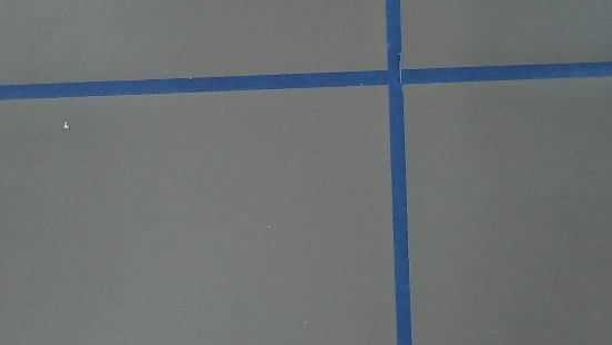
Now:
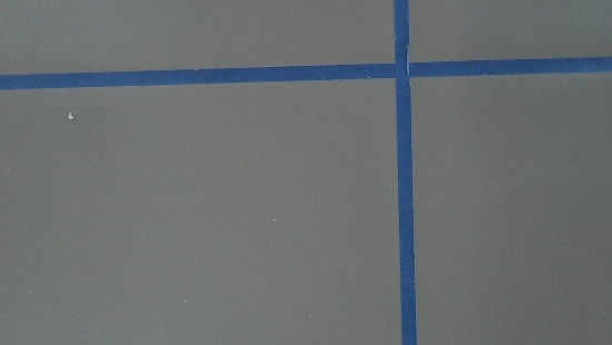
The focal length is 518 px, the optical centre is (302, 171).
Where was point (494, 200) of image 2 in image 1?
[487, 205]
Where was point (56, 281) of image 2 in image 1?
[53, 290]
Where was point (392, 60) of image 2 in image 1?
[385, 67]
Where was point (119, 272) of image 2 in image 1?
[116, 280]
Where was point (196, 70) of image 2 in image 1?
[190, 79]
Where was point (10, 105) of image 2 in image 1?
[6, 115]
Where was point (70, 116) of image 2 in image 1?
[66, 126]
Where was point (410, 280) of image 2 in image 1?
[405, 286]
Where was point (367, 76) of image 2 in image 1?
[360, 83]
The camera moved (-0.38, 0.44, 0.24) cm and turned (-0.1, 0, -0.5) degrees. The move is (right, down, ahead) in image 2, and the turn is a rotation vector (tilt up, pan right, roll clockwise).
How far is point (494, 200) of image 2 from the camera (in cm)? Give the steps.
Match in image 1: (487, 205)
Lens distortion: small
Corrected for the turn = (487, 205) rotated by (0.1, 0, 0.5) degrees = (487, 206)
Disparity in x = 487 - 494 = -7 px, too small to triangulate
Estimated depth: about 34.3 cm
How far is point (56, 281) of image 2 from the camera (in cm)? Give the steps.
Match in image 1: (53, 290)
Lens distortion: small
Corrected for the turn = (53, 290) rotated by (0.1, 0, 0.5) degrees = (52, 287)
Disparity in y = 287 - 281 = 6 px, too small to triangulate
Estimated depth: about 35.2 cm
